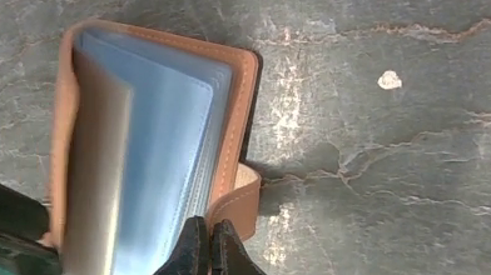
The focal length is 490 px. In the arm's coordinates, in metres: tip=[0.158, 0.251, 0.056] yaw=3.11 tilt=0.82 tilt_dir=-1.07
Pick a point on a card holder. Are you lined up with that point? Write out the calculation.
Card holder: pixel (89, 163)
Where the gripper would land, going straight down: (266, 199)
Offset right in the picture ~ -0.064 m
Offset up in the picture ~ 0.014 m
Picture right, in the arm's axes = (cos(yaw), sin(yaw)) = (cos(3.11), sin(3.11)) = (-1.000, 0.032)
Picture up, in the arm's axes = (-sin(yaw), cos(yaw)) = (-0.032, -1.000)
Move = offset right * picture right + offset up * picture up = -0.064 * (-1.000, 0.032) + 0.014 * (-0.032, -1.000) = (0.064, -0.016) m
Target = tip + move = (0.158, 0.251) + (0.064, -0.016) = (0.222, 0.235) m
Length of the move = sqrt(0.064**2 + (-0.016)**2) = 0.066 m
Lined up (within 0.02 m)? 0.066 >= 0.02, so no
